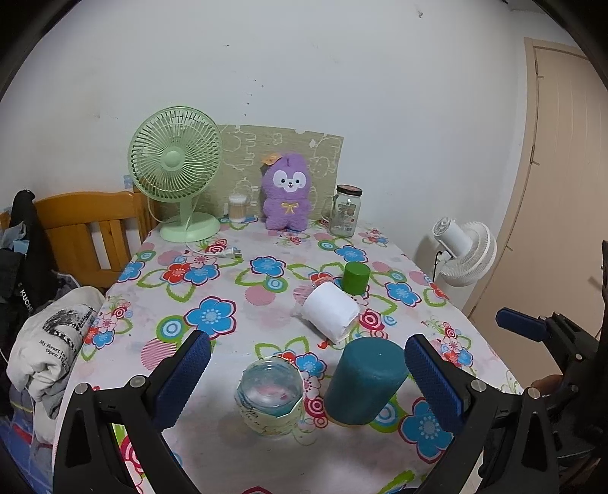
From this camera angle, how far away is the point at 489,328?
1.049 meters

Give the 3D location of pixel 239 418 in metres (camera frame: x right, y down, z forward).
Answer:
(-0.074, 0.169, 0.211)

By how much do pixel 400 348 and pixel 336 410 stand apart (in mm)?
91

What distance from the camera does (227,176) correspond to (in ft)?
2.074

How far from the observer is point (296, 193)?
61.6 centimetres

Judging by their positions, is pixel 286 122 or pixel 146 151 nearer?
pixel 146 151

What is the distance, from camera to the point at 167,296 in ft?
1.175

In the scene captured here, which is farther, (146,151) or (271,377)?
(146,151)

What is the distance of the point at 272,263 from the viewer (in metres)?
0.499

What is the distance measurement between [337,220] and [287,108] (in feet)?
1.198

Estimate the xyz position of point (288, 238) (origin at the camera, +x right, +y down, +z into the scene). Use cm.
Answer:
(-4.6, -7.0, 60.9)

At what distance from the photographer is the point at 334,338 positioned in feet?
0.998

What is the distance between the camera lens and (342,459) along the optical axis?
181 mm

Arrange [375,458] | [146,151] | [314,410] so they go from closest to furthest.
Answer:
[375,458], [314,410], [146,151]

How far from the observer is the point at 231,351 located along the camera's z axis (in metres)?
0.291

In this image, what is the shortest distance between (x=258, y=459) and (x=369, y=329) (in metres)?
0.258

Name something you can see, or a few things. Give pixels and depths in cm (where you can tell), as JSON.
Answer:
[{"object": "purple plush", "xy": [287, 197], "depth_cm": 61.2}, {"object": "teal cup", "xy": [362, 382], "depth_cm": 17.3}, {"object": "clear glass cup", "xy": [271, 395]}, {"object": "white floor fan", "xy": [466, 252], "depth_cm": 74.5}, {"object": "glass jar", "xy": [344, 211]}, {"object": "small green cup", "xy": [356, 278], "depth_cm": 42.3}]

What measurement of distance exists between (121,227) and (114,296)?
391 millimetres
